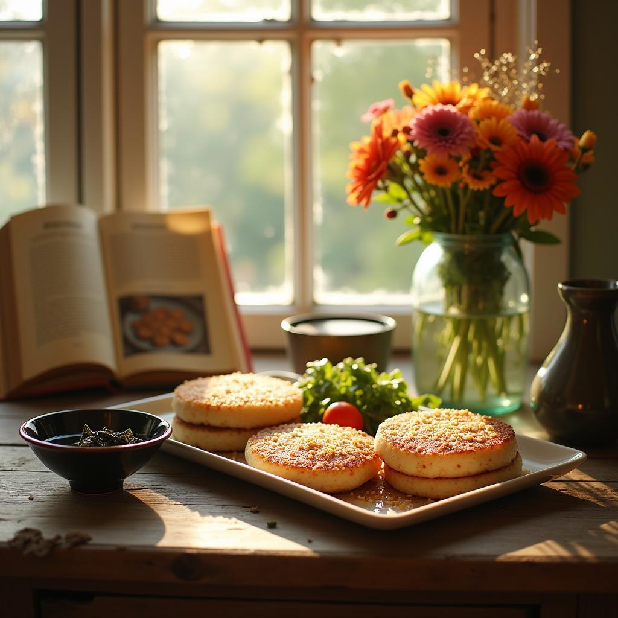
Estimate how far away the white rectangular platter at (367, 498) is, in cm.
110.9
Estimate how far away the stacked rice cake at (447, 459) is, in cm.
111.0
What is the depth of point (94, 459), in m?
1.122
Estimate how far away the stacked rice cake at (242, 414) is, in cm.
119.8
